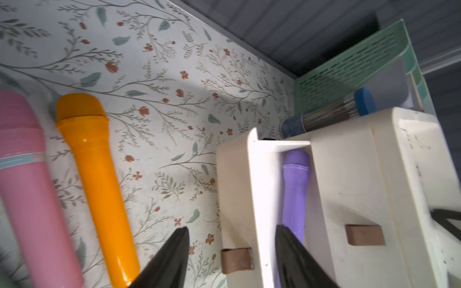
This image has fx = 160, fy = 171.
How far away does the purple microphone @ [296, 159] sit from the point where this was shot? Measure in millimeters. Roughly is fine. About 274 mm.
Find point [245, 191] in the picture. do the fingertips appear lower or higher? Lower.
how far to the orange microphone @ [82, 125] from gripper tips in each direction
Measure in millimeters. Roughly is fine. Left by 164 mm, up by 24 mm and forward by 106 mm.
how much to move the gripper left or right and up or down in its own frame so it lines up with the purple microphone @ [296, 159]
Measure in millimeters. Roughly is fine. Right by 113 mm and down by 58 mm.
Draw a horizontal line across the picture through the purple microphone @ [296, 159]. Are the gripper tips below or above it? Below.
